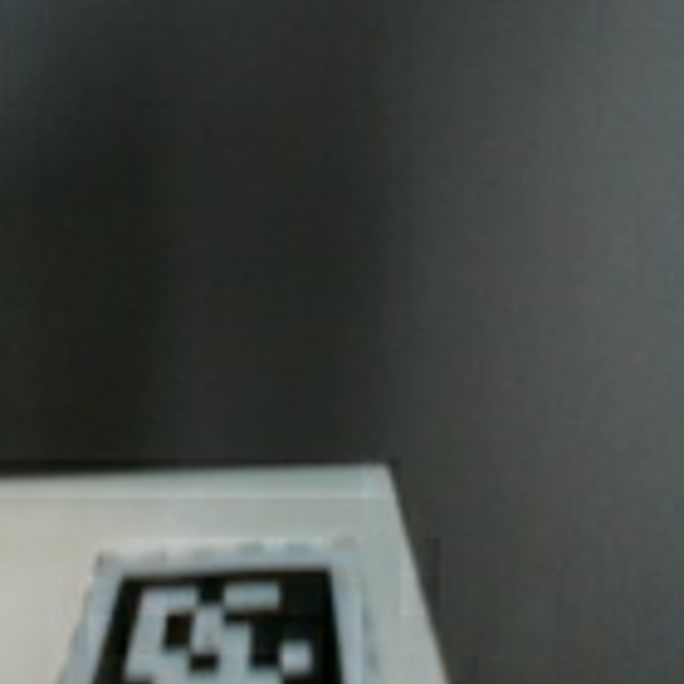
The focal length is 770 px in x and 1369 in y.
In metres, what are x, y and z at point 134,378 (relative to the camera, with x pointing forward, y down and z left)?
(0.134, 0.004, 0.037)

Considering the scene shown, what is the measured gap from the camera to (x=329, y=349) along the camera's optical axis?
0.456ft

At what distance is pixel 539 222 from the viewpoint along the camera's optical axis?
14.2 cm

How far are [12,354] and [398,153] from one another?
7.0 centimetres

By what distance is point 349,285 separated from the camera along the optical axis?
13.8cm

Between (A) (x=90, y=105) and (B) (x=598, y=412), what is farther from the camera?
(B) (x=598, y=412)

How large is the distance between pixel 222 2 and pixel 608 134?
70 mm

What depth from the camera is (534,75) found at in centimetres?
13.8

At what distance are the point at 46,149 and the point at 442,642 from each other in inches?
3.48

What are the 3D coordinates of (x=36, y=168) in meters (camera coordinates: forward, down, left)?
(0.127, -0.016, 0.051)

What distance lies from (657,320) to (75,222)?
106 mm

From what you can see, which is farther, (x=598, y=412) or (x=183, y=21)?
(x=598, y=412)

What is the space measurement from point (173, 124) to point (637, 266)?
85mm

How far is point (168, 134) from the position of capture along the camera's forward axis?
130 millimetres

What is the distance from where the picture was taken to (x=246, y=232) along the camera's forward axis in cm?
13.4

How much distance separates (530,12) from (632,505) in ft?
0.187

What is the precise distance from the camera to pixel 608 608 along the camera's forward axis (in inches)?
6.06

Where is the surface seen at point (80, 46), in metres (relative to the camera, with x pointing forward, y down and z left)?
(0.126, -0.028, 0.043)

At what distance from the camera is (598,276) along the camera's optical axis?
145 mm

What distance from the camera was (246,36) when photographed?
0.426 ft
